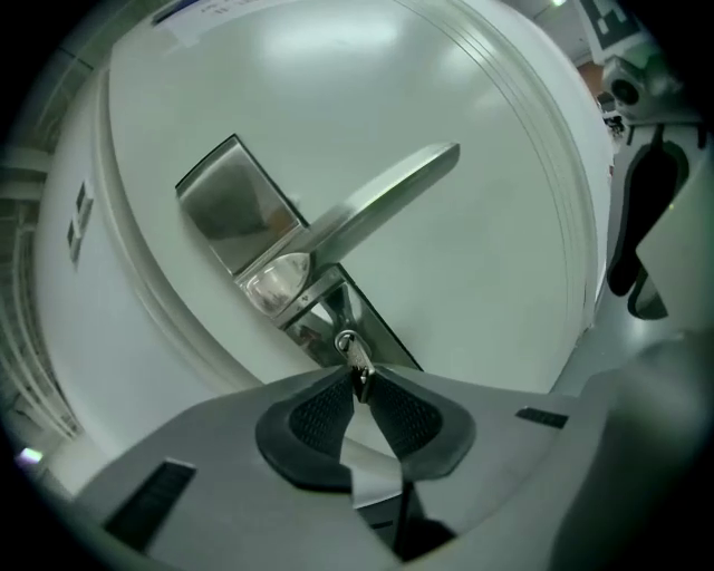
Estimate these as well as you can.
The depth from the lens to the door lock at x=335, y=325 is 13.1cm.
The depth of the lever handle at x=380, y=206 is 6.8cm.
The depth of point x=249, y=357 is 12.7cm.
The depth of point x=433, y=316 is 16.8cm.
